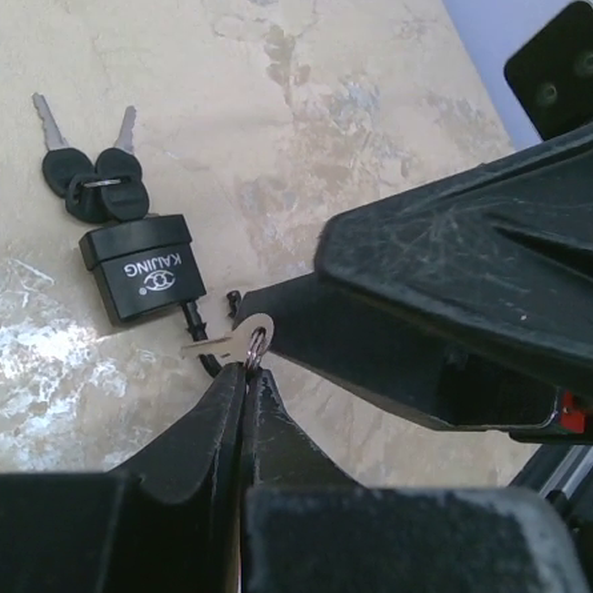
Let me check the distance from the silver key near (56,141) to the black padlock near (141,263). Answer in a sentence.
In the real scene, the silver key near (56,141) and the black padlock near (141,263) are separated by 8.8 centimetres, point to point.

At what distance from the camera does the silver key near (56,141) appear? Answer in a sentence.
The silver key near (56,141) is at a depth of 28.5 centimetres.

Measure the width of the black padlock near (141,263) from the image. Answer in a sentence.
The black padlock near (141,263) is approximately 5.3 centimetres in width.

